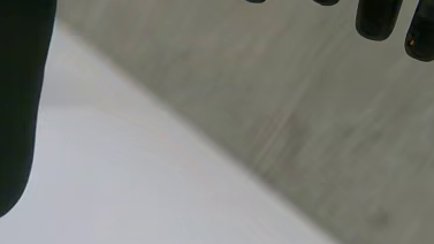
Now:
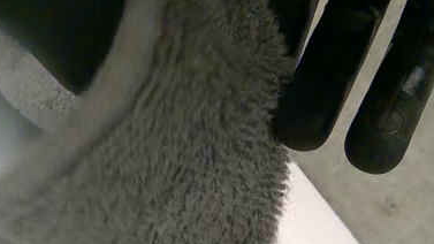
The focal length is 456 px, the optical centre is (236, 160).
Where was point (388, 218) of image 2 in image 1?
[384, 229]
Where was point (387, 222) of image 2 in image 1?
[384, 234]
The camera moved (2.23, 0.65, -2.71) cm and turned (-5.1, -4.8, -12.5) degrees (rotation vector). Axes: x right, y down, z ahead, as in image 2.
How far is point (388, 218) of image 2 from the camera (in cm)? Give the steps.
Same point in image 1: (384, 229)
Lens distortion: small
Without the rotation = (384, 229) rotated by (5.1, 4.8, 12.5) degrees = (410, 225)
Parallax in x = 410 - 388 = 22 px
Pixels from centre = 410 - 236 = 174 px
Depth = (focal length * move right - pixels from centre * move ahead) / parallax = (456 * 2.23 - 174 * (-2.71)) / 22 = (1016.88 - (-471.54)) / 22 = 1488.42 / 22 = 67.7 cm
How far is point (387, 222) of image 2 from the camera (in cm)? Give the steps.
Same point in image 1: (384, 234)
Lens distortion: small
Without the rotation = (384, 234) rotated by (5.1, 4.8, 12.5) degrees = (409, 230)
Parallax in x = 409 - 387 = 22 px
Pixels from centre = 409 - 236 = 173 px
Depth = (focal length * move right - pixels from centre * move ahead) / parallax = (456 * 2.23 - 173 * (-2.71)) / 22 = (1016.88 - (-468.83)) / 22 = 1485.71 / 22 = 67.5 cm
